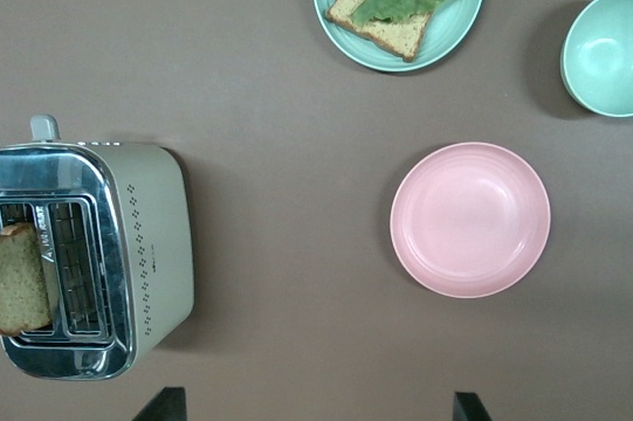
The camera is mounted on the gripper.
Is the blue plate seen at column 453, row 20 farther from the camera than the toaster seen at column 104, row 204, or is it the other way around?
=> The blue plate.
